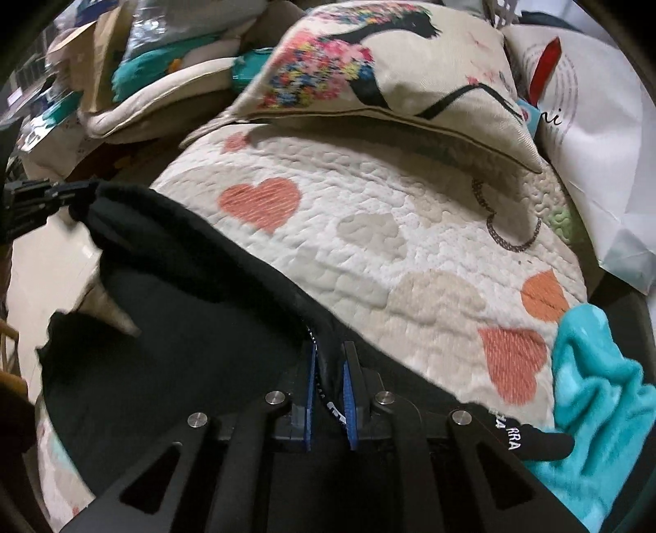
> So is point (188, 112) further from the camera than 6.8 inches, would you say?
Yes
> Where along the depth axis is point (369, 173), counting from the camera?
10.8 inches
> I want the one farther from the camera, point (268, 191) or point (373, 97).
Point (268, 191)
